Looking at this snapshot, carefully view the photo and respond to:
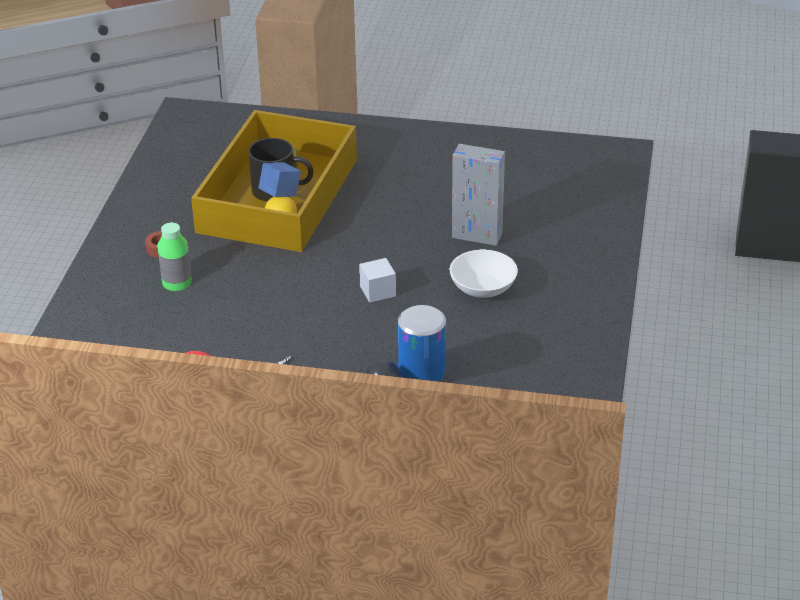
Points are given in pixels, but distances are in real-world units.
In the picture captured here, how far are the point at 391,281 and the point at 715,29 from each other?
2785 millimetres

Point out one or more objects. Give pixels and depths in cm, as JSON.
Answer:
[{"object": "bowl", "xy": [483, 273], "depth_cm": 282.2}, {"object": "block", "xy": [377, 280], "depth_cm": 275.0}]

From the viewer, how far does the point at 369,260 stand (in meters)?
2.86

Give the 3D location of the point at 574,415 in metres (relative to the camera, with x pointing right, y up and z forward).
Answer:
(0.238, -0.157, 2.268)

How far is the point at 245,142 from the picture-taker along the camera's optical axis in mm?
3077

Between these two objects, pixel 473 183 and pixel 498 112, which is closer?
pixel 473 183

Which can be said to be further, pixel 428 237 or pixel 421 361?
pixel 428 237

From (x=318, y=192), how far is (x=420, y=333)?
18.94 inches

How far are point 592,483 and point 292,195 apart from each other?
86.4cm

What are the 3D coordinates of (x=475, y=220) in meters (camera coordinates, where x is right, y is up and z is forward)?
(0.130, 0.137, 2.872)

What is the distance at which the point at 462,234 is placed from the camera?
2900mm

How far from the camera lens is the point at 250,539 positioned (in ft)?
8.35

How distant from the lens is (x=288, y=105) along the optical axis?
4.17m

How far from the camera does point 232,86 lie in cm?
499.3

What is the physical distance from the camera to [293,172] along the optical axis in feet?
9.53

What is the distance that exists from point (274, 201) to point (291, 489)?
0.64 meters

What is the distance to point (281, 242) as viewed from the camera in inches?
113.60

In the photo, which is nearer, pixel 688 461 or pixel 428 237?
pixel 428 237
